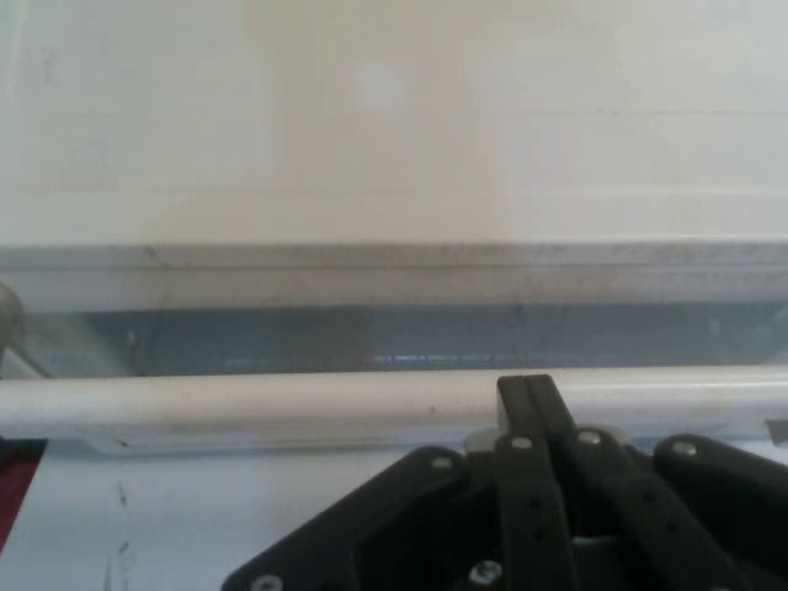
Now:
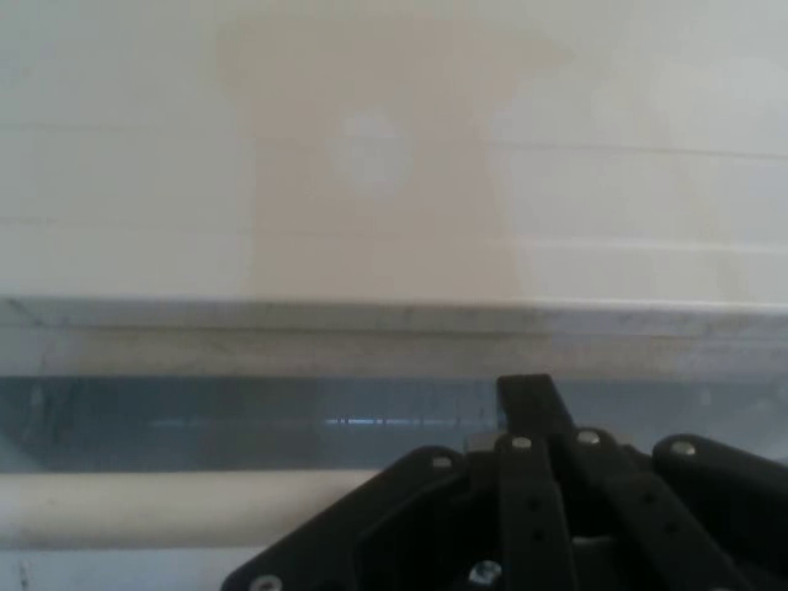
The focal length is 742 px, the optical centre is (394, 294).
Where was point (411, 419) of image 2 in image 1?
[451, 355]
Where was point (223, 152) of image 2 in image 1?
[296, 128]
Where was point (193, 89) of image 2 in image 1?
[269, 78]
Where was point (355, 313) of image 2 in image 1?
[404, 252]
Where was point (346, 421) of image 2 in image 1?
[394, 358]
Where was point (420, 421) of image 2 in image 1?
[459, 357]
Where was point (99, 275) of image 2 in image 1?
[210, 228]
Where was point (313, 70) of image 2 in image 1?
[363, 57]
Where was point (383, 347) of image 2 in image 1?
[427, 280]
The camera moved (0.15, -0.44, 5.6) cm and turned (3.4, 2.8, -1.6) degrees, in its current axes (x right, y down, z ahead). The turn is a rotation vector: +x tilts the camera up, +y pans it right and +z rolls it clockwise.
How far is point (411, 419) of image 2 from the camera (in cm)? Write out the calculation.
Same point in image 1: (451, 355)
Lens distortion: small
Corrected for the turn = (451, 355) rotated by (-3.4, -2.8, 1.6) degrees = (413, 400)
Disparity in y = 400 − 419 = -19 px
Pixels from centre = 400 − 294 = 106 px
Depth = (focal length × move down − pixels from centre × move ahead) / disparity = (742 × (-0.44) − 106 × 5.6) / (-19) = (-326.48 − 593.6) / (-19) = -920.08 / (-19) = 48.4 cm
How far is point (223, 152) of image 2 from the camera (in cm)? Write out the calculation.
Same point in image 1: (296, 128)
Lens distortion: small
Corrected for the turn = (296, 128) rotated by (-3.4, -2.8, 1.6) degrees = (264, 169)
Disparity in x = 264 − 223 = 41 px
Pixels from centre = 264 − 394 = -130 px
Depth = (focal length × move right − pixels from centre × move ahead) / disparity = (742 × 0.15 − (-130) × 5.6) / 41 = (111.3 − (-728)) / 41 = 839.3 / 41 = 20.5 cm
